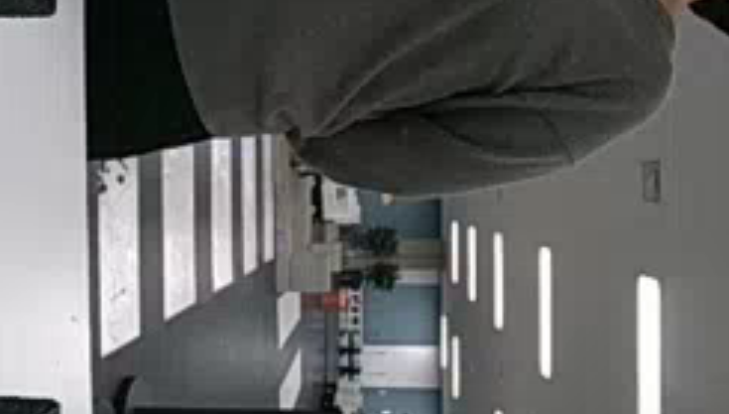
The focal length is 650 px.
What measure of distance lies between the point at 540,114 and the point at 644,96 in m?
0.111

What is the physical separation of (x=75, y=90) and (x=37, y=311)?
0.210 m

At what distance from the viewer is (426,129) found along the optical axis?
756mm

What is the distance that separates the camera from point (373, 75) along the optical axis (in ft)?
2.232

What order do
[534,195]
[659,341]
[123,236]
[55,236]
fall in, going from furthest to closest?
1. [534,195]
2. [659,341]
3. [123,236]
4. [55,236]

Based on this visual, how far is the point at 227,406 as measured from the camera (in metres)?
4.415

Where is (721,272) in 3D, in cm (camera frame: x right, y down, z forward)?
(171.2, 31.6, 330.4)

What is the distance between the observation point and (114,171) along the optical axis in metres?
2.458

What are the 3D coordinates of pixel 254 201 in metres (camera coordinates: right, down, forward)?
(-0.932, -0.051, 5.345)

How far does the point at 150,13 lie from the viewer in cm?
66.6

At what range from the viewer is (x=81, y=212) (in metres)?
0.596

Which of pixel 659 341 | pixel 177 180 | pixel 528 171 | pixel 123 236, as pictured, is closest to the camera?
pixel 528 171

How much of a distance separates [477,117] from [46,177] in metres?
0.457

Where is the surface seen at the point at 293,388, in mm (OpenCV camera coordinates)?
(-870, 2163, 7665)

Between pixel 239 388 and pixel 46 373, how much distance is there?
447.9cm

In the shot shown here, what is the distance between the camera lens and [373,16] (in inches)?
25.65

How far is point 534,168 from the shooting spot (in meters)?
0.760

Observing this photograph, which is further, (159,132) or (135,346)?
(135,346)

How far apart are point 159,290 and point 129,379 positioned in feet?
1.666

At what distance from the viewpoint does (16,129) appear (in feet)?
1.590

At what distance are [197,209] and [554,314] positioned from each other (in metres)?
3.845

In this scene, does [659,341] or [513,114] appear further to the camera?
[659,341]

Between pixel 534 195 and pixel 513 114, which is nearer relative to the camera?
pixel 513 114
